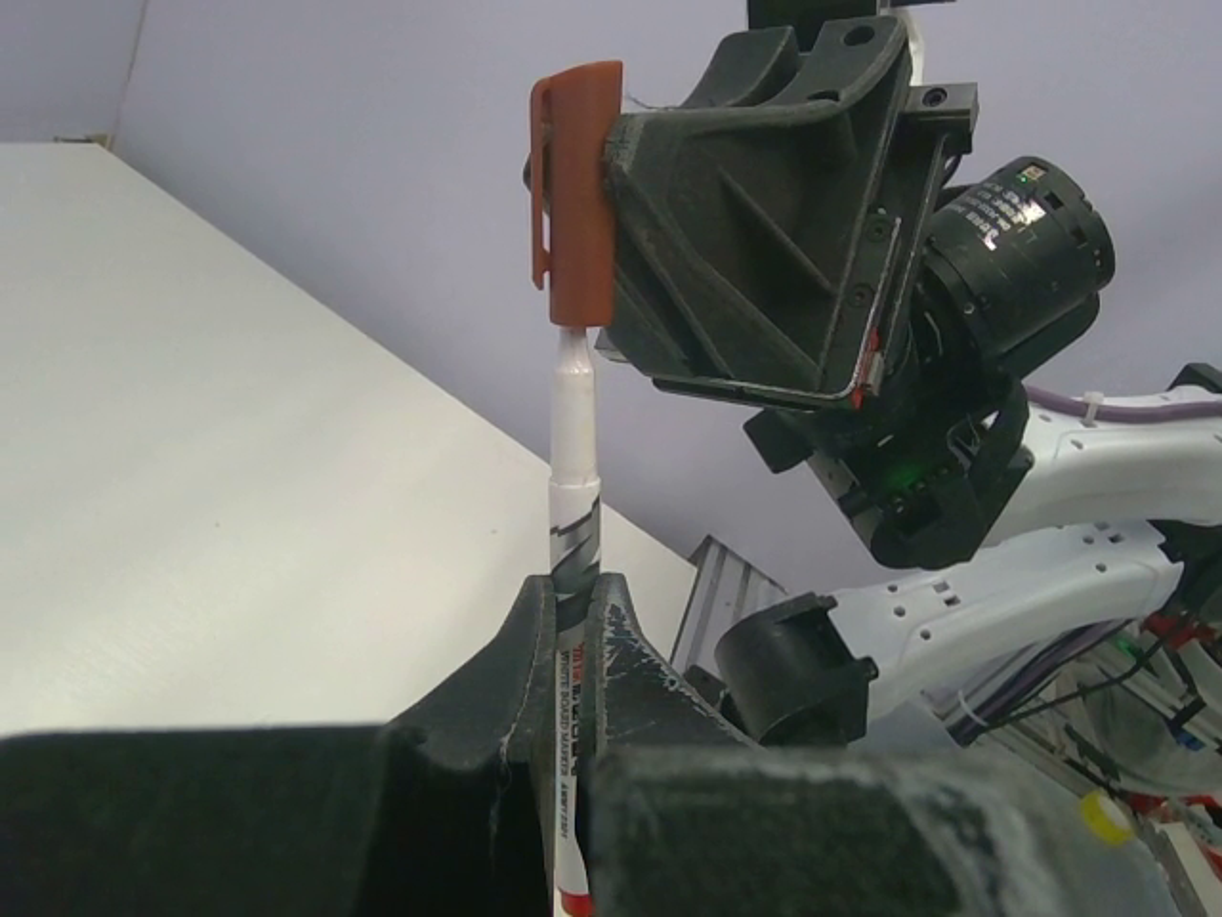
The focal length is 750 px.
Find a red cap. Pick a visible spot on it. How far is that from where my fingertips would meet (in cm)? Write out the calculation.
Where the fingertips would meet: at (579, 590), depth ≈ 14.8 cm
Red cap: at (575, 104), depth ≈ 11.6 cm
Ahead = object depth - fingertip depth = 11.6 - 14.8 = -3.2 cm
Right of the fingertips ≈ 0.1 cm
Down from the fingertips ≈ -8.1 cm
Straight-line distance = √(ahead² + right² + down²) = √((-3.2)² + 0.1² + (-8.1)²) = 8.7 cm
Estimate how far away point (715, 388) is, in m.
0.191
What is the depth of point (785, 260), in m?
0.165
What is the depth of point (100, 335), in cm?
51.0
